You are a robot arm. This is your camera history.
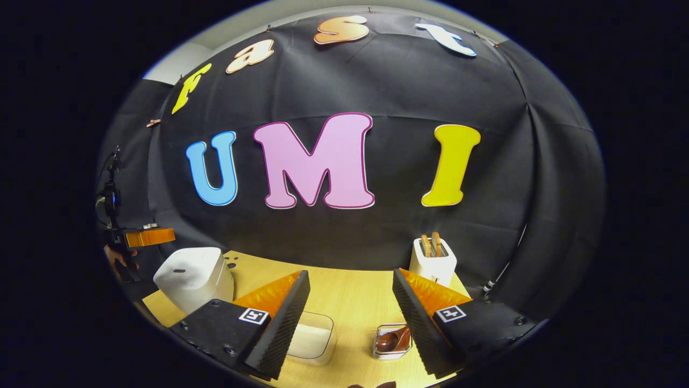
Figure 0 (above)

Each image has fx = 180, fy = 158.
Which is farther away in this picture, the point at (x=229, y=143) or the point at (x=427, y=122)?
point at (x=229, y=143)
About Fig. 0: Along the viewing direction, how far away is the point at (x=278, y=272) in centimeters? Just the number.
61.8
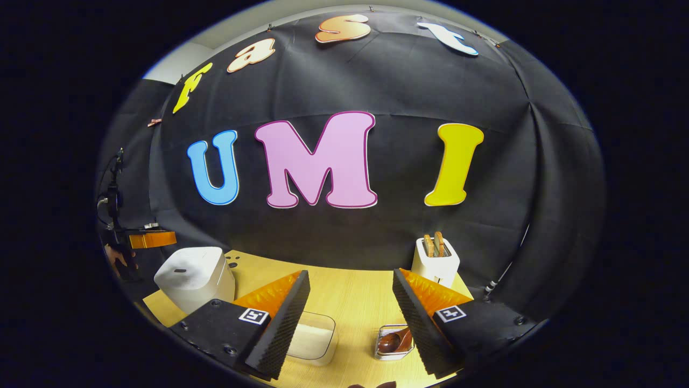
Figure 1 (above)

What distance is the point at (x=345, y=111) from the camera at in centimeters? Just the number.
40.6
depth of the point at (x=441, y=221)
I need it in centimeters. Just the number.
52.1
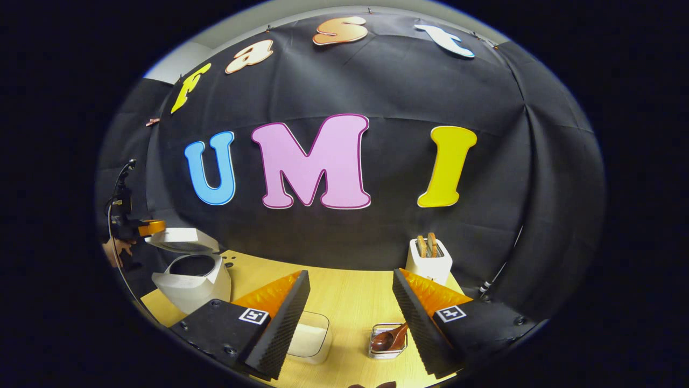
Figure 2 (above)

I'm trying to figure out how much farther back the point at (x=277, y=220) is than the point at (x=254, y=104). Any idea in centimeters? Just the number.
15.8
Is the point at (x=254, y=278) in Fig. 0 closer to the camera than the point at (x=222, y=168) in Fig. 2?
No
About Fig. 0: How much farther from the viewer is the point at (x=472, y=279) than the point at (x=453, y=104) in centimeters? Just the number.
14.8
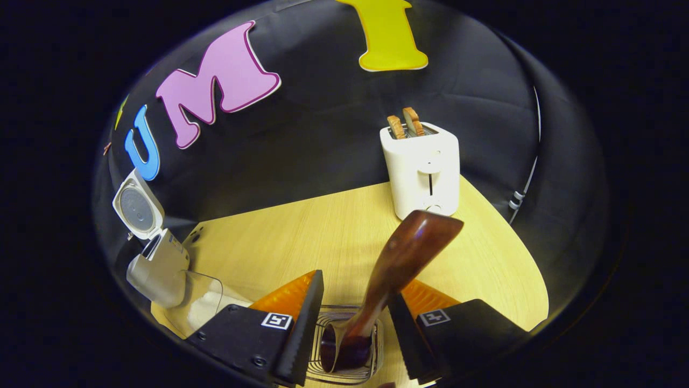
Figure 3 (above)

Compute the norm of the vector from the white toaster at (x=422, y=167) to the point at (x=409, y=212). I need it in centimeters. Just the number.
9.5
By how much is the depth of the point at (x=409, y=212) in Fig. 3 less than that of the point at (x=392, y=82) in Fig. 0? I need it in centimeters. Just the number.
9.0
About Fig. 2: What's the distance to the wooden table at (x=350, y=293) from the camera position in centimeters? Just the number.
50.1
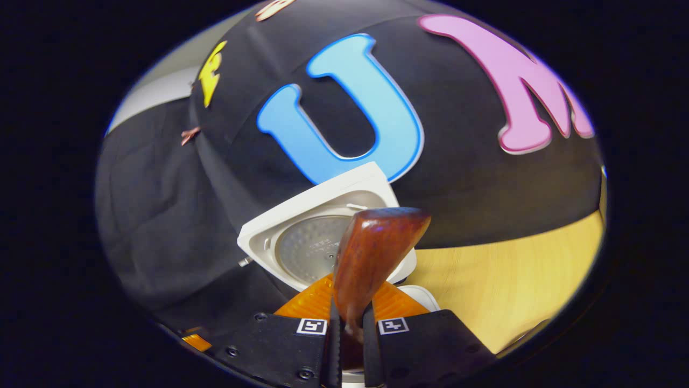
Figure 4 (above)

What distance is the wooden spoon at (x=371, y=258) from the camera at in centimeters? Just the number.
6.7
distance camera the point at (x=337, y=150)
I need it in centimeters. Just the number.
31.5
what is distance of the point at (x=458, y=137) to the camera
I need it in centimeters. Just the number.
20.9
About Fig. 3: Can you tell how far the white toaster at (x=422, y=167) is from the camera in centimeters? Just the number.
21.1
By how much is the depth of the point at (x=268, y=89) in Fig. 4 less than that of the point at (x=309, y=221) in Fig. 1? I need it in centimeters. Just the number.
29.0
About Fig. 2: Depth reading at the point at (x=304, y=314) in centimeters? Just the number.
39.4
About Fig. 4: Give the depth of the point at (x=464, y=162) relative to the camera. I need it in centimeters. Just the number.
23.4
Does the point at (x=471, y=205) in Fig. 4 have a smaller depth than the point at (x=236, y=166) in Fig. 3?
Yes
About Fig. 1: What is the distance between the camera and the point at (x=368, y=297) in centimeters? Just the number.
47.3
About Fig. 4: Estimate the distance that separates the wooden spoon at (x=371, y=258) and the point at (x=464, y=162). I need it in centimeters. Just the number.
27.0
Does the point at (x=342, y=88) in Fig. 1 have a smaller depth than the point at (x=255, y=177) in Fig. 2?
Yes
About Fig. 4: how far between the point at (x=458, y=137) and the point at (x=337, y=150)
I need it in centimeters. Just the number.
21.8
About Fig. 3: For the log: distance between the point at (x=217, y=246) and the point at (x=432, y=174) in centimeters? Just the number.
60.0
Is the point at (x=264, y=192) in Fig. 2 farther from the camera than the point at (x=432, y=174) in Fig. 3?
Yes
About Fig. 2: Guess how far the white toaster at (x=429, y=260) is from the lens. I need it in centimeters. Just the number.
42.6
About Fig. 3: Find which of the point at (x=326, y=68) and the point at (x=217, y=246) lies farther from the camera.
point at (x=217, y=246)
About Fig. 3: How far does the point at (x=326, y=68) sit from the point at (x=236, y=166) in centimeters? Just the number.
34.4
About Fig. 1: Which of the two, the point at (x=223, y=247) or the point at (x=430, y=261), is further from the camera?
point at (x=223, y=247)
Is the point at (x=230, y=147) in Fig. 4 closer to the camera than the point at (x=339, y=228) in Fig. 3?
No
